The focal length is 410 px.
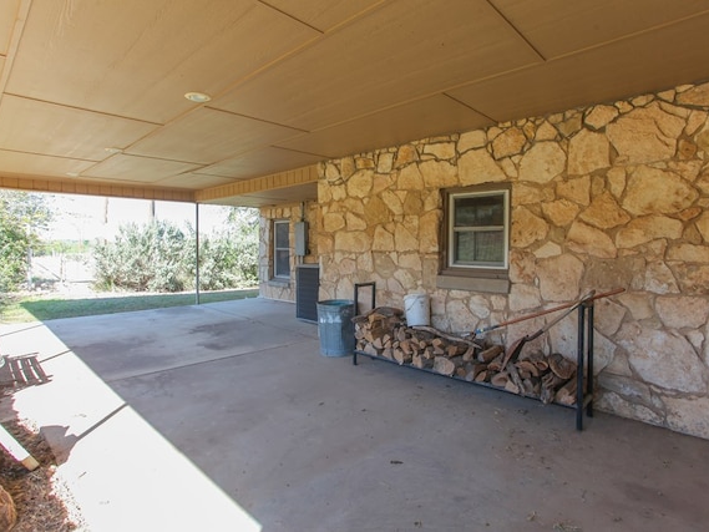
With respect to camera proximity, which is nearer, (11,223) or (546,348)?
(546,348)

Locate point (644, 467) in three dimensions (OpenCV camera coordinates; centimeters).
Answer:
(175, 122, 244)

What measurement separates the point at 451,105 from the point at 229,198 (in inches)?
226

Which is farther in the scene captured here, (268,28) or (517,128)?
(517,128)

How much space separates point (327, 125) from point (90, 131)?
2296 millimetres

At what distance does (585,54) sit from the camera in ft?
7.68

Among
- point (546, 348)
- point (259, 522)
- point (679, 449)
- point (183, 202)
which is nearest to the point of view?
point (259, 522)

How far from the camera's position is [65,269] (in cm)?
1450

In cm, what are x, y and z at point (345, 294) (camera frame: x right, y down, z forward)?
(-11, 37, 538)

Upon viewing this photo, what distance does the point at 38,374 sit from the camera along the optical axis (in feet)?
14.0

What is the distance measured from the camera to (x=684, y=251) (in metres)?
2.82

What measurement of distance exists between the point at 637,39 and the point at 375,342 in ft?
10.4

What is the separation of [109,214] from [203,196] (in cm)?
1725

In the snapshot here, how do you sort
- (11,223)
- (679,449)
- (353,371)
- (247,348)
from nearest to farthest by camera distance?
1. (679,449)
2. (353,371)
3. (247,348)
4. (11,223)

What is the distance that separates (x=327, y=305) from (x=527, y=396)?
242cm

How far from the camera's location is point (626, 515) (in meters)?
2.02

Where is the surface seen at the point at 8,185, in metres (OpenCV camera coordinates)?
(-5.55, -1.30, 6.74)

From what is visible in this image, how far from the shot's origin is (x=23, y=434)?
9.62 feet

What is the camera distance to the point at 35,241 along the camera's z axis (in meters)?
11.4

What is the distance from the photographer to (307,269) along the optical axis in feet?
24.3

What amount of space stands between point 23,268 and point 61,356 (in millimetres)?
8000

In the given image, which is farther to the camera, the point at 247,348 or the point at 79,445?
the point at 247,348

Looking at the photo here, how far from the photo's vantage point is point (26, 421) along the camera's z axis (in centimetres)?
314
